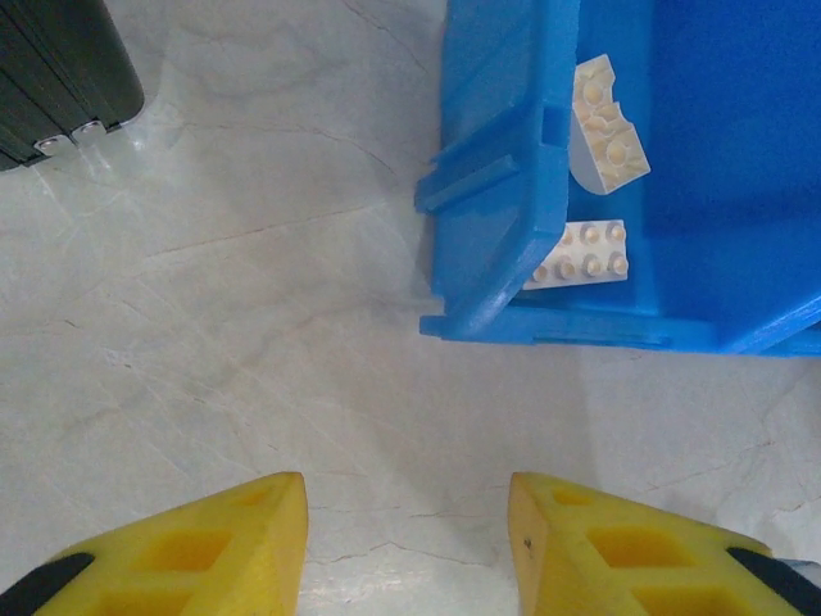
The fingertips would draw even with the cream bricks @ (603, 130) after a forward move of 200 mm.
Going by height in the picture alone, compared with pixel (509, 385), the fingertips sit lower.
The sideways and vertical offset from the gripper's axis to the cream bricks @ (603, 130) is 101 mm right and 43 mm up.
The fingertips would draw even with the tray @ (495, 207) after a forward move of 102 mm.
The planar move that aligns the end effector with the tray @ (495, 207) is 31 mm right and 28 mm up.
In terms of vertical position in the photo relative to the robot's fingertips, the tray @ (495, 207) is further up.
